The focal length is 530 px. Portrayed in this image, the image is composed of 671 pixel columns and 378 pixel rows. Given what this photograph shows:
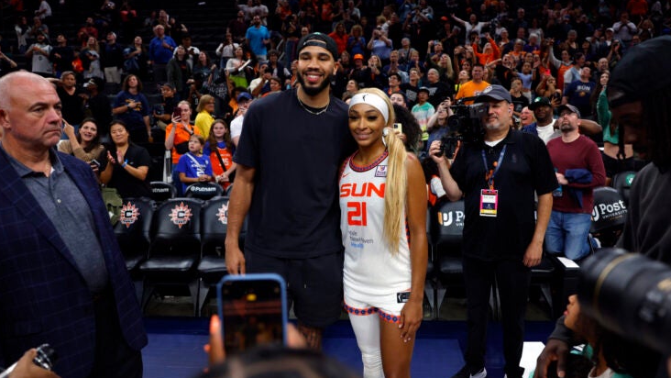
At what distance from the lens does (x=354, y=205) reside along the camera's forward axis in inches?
98.7

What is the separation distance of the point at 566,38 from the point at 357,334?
1235 centimetres

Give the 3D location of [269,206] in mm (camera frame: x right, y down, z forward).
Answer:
(-319, 86, 2551)

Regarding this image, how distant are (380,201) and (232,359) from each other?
196cm

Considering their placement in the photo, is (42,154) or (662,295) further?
(42,154)

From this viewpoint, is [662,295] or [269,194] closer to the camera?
[662,295]

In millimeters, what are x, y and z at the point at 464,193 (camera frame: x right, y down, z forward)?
(842, 27, 3467)

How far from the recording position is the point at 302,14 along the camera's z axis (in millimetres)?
14079

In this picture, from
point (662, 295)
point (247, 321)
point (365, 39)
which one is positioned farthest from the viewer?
point (365, 39)

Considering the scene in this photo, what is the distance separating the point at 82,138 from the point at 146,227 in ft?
3.93

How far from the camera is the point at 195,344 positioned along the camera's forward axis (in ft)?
13.9

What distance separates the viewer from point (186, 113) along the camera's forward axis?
7.69m

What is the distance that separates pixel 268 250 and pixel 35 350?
1121 millimetres

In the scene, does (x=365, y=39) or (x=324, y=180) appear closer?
(x=324, y=180)

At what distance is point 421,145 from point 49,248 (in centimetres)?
446

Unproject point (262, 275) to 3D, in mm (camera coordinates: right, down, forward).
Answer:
(-163, 194, 1187)

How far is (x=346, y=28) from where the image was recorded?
44.2 ft

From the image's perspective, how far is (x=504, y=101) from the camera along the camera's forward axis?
3302mm

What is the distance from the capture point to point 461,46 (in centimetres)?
1180

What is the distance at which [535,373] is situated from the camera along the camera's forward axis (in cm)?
162

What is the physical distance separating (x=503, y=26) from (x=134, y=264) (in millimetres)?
11618

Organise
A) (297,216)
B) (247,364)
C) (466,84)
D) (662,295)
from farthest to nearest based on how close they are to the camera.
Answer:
(466,84)
(297,216)
(662,295)
(247,364)

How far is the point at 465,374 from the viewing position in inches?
138
